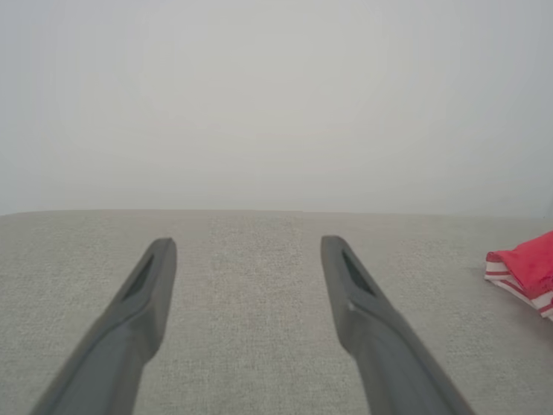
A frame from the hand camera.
Query: Check whether the distance from the camera to the surface at [400, 48] is below 40 inches.
[A] No [B] Yes
Result: B
Query: What's the distance to the surface at [109, 211] from the camera position?
[A] 1.7 inches [B] 3.7 inches [C] 8.0 inches [D] 17.2 inches
Result: D
Query: what is distance between the surface at [390, 112] and the surface at [400, 48]
[A] 6.4 inches [B] 4.0 inches
Result: B
Query: Looking from the camera, how much further away is the surface at [390, 112] than the surface at [286, 296]?
[A] 3.3 inches [B] 22.0 inches [C] 11.7 inches [D] 6.2 inches
Result: C
